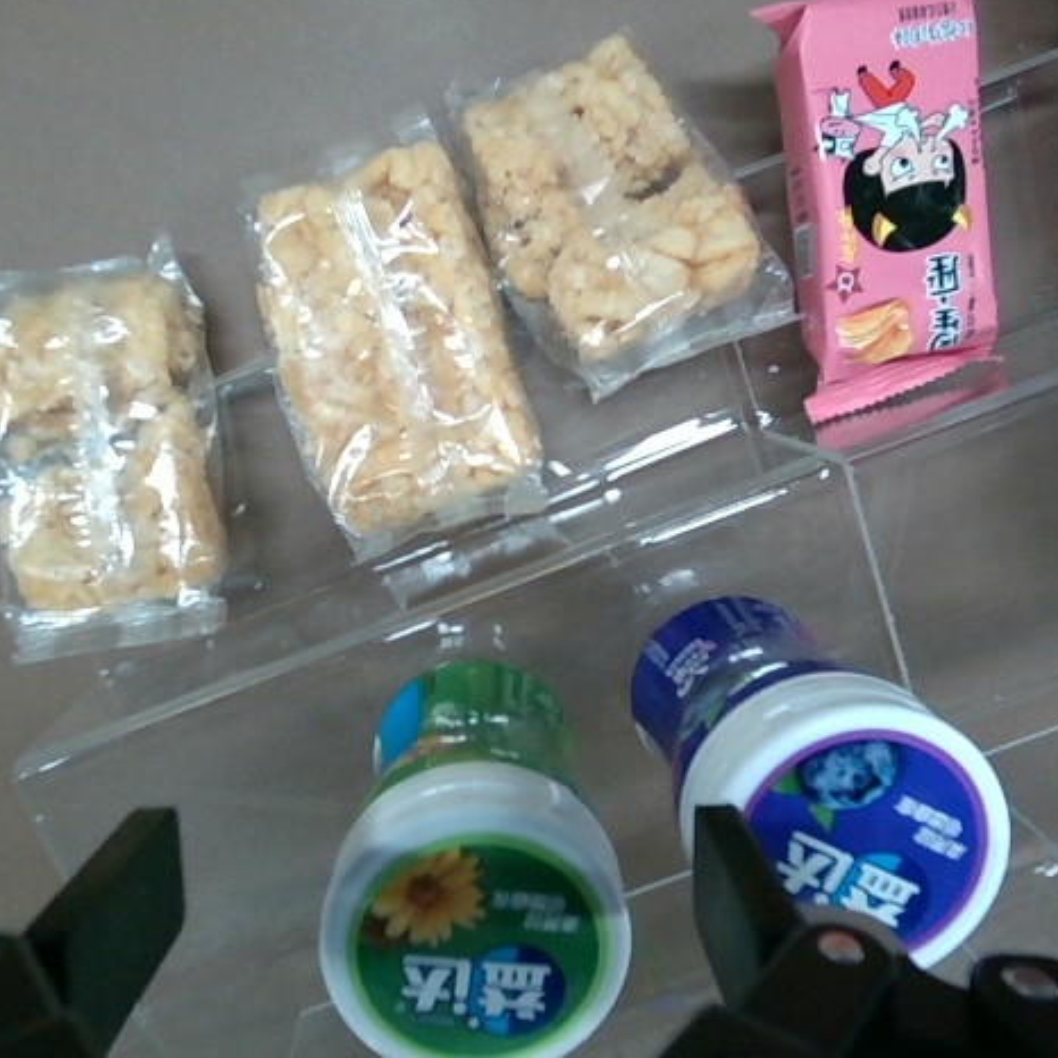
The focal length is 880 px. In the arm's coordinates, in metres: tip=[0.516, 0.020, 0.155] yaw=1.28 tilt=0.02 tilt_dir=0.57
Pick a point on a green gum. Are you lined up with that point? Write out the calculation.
Green gum: pixel (475, 868)
Where the gripper would land: (445, 814)
Error right in the image: about 0.006 m
Error up in the image: about -0.007 m
Image right, in the arm's axes = (cos(yaw), sin(yaw)) = (cos(1.28), sin(1.28)) = (0.287, 0.958)
Image up, in the arm's axes = (-sin(yaw), cos(yaw)) = (-0.958, 0.287)
Move = error right * image right + error up * image up = 0.006 * (0.287, 0.958) + (-0.007) * (-0.958, 0.287) = (0.008, 0.004) m
Target = tip + move = (0.516, 0.020) + (0.008, 0.004) = (0.524, 0.024) m
Distance to move = sqrt(0.008^2 + 0.004^2) = 0.009 m
Lined up (within 0.02 m)? 0.009 < 0.02, so yes
